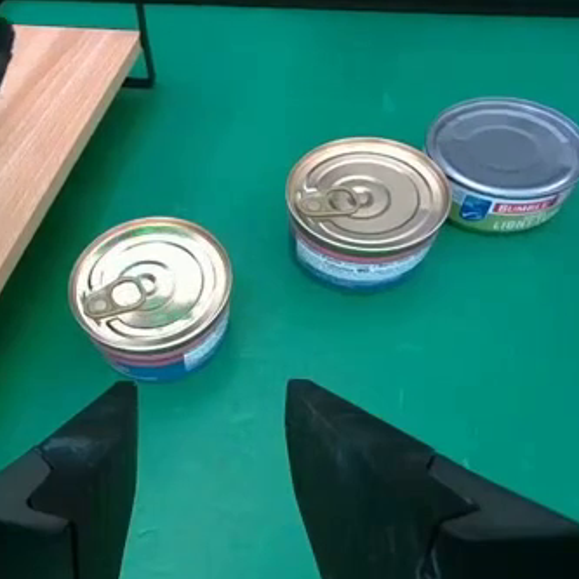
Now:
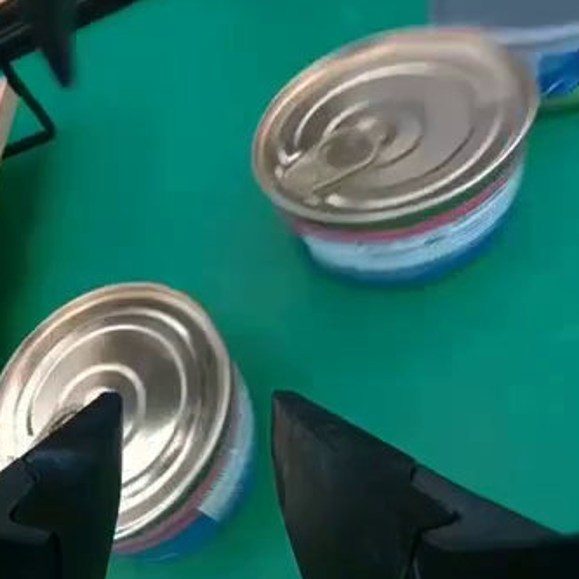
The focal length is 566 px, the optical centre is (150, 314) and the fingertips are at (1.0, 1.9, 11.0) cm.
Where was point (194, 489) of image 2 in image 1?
[185, 344]
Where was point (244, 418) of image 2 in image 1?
[224, 321]
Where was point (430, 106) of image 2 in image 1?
[395, 196]
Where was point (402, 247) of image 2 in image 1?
[345, 267]
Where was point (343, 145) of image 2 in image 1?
[340, 196]
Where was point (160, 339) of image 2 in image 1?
[195, 260]
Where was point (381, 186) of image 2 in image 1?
[349, 229]
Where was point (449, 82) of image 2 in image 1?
[413, 185]
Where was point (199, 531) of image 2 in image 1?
[174, 370]
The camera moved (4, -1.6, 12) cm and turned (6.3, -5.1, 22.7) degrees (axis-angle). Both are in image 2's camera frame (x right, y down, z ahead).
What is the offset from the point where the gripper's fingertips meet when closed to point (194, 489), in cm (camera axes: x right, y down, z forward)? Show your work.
In image 1: (185, 344)
Lens distortion: small
Without the rotation = (185, 344) rotated by (-6.3, 5.1, -22.7) degrees = (257, 380)
Disparity in y = 380 - 489 = -109 px
Pixels from centre = 380 - 314 = 66 px
Depth = (focal length * move down - pixels from centre * move ahead) / disparity = (566 * (-1.6) - 66 * 12) / (-109) = (-905.6 - 792) / (-109) = -1697.6 / (-109) = 15.6 cm
Right of the camera = (x - centre x) * depth / focal length = (194 - 150) * 15.6 / 566 = 1.2 cm
Down from the camera = (y - centre y) * depth / focal length = (489 - 314) * 15.6 / 566 = 4.8 cm
From the fingertips = (right, down, depth) - fingertips = (1.2, 4.8, 15.6) - (1.0, 1.9, 11.0) = (0.2, 2.9, 4.6) cm
Would closing now pinch that exact spot? no
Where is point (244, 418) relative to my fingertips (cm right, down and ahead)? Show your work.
In image 1: (224, 321)
Lens distortion: small
Without the rotation = (224, 321) rotated by (-6.3, 5.1, -22.7) degrees = (284, 343)
Disparity in y = 343 - 418 = -75 px
Pixels from centre = 343 - 314 = 29 px
Depth = (focal length * move down - pixels from centre * move ahead) / disparity = (566 * (-1.6) - 29 * 12) / (-75) = (-905.6 - 348) / (-75) = -1253.6 / (-75) = 16.7 cm
Right of the camera = (x - centre x) * depth / focal length = (244 - 150) * 16.7 / 566 = 2.8 cm
Down from the camera = (y - centre y) * depth / focal length = (418 - 314) * 16.7 / 566 = 3.1 cm
From the fingertips = (right, down, depth) - fingertips = (2.8, 3.1, 16.7) - (1.0, 1.9, 11.0) = (1.8, 1.2, 5.7) cm
Would closing now pinch that exact spot? no
